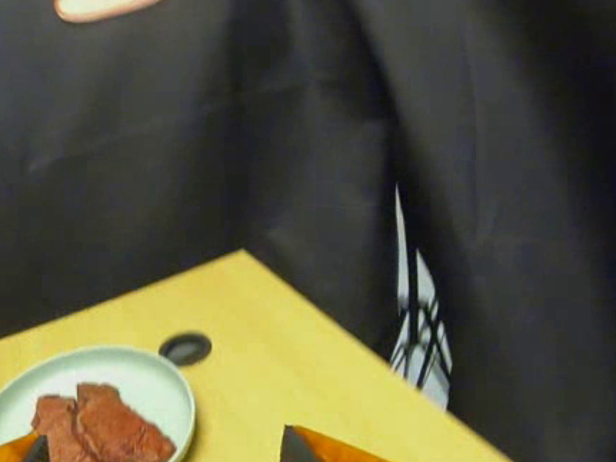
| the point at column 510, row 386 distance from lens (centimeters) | 60.1 |
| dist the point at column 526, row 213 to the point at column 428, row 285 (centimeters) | 27.0 |
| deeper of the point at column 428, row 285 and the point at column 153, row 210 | point at column 428, row 285 |
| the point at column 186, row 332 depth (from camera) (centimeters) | 44.4 |
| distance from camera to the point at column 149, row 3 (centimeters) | 53.7 |
